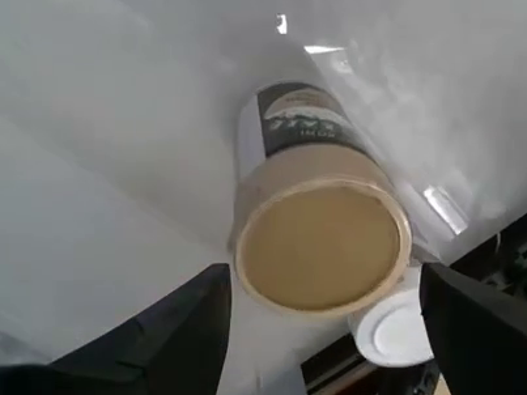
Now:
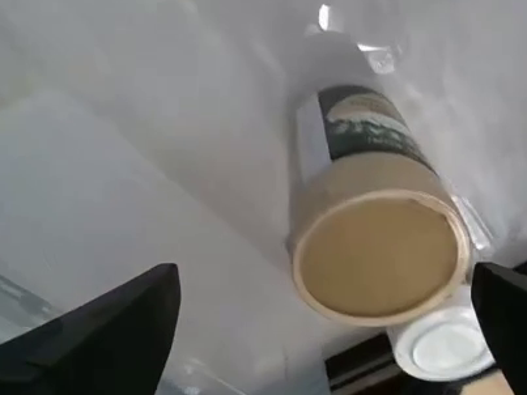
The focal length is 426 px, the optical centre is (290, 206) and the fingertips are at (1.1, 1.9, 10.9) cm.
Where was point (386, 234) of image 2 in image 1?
[324, 224]
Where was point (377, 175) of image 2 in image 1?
[308, 167]
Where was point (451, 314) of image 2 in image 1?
[406, 297]
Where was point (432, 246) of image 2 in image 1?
[373, 231]
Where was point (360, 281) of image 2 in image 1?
[307, 275]
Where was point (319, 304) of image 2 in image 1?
[271, 301]
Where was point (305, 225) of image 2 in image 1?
[241, 224]
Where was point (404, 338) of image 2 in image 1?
[363, 325]
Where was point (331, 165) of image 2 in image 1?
[265, 161]
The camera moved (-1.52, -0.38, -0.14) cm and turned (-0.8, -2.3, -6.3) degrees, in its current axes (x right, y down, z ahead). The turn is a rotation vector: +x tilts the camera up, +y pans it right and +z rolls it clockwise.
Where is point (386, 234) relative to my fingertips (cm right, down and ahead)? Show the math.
Match in image 1: (324, 224)
Lens distortion: small
Corrected for the turn = (324, 224) rotated by (0.8, 2.3, 6.3) degrees = (339, 223)
Shift in x = 339 - 386 = -47 px
Pixels from centre = 339 - 290 = 49 px
Depth = (focal length × move right - pixels from centre × move ahead) / shift = (426 × (-1.52) - 49 × (-0.14)) / (-47) = (-647.52 - (-6.86)) / (-47) = -640.66 / (-47) = 13.6 cm
Right of the camera = (x - centre x) × depth / focal length = (386 - 290) × 13.6 / 426 = 3.1 cm
Down from the camera = (y - centre y) × depth / focal length = (234 - 206) × 13.6 / 426 = 0.9 cm
Offset = (right, down, depth) - fingertips = (3.1, 0.9, 13.6) - (1.1, 1.9, 10.9) = (2.0, -1.0, 2.7) cm
Between the fingers? no
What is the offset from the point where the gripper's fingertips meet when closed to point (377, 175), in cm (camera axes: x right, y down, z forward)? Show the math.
Match in image 1: (308, 167)
Lens distortion: small
Corrected for the turn = (308, 167) rotated by (0.8, 2.3, 6.3) degrees = (330, 164)
Shift in x = 330 - 377 = -47 px
Pixels from centre = 330 - 290 = 40 px
Depth = (focal length × move right - pixels from centre × move ahead) / shift = (426 × (-1.52) - 40 × (-0.14)) / (-47) = (-647.52 - (-5.6)) / (-47) = -641.92 / (-47) = 13.7 cm
Right of the camera = (x - centre x) × depth / focal length = (377 - 290) × 13.7 / 426 = 2.8 cm
Down from the camera = (y - centre y) × depth / focal length = (175 - 206) × 13.7 / 426 = -1.0 cm
Offset = (right, down, depth) - fingertips = (2.8, -1.0, 13.7) - (1.1, 1.9, 10.9) = (1.7, -2.9, 2.8) cm
Between the fingers? no
